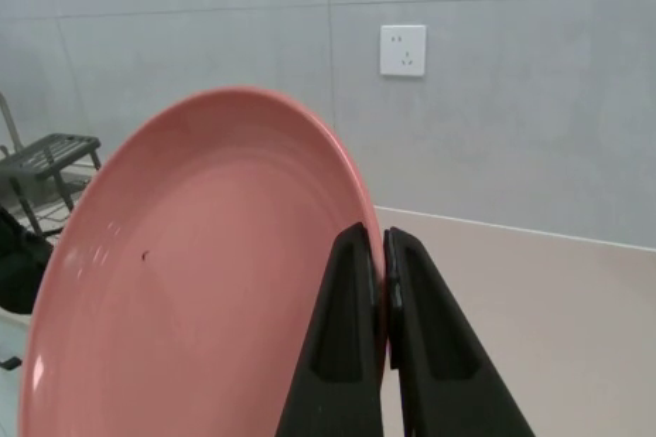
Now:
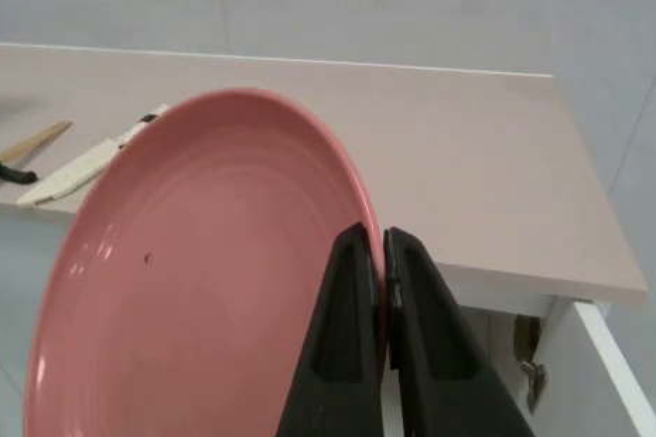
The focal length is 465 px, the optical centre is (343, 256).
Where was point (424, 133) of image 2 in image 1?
[512, 327]
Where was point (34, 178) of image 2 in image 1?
hidden
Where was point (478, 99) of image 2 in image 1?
[573, 284]
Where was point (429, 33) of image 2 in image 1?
[529, 199]
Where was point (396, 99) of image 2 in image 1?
[489, 275]
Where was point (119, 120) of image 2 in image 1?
hidden
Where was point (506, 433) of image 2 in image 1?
on the gripper
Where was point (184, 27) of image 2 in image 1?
hidden
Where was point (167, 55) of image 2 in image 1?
hidden
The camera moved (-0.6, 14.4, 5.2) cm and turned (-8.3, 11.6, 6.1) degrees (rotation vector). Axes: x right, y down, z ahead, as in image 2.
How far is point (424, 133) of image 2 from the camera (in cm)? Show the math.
Match in image 1: (512, 327)
Lens distortion: small
Without the rotation = (512, 327) rotated by (8.3, -11.6, -6.1) degrees = (413, 245)
Parallax in y = 245 − 133 = 112 px
Pixels from centre = 245 − 256 = -11 px
Depth = (focal length × move down − pixels from centre × move ahead) / parallax = (465 × 14.4 − (-11) × 5.2) / 112 = (6696 − (-57.2)) / 112 = 6753.2 / 112 = 60.3 cm
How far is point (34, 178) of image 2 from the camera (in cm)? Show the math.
Match in image 1: hidden, so can't triangulate
Depth by eye ≈ 52.0 cm
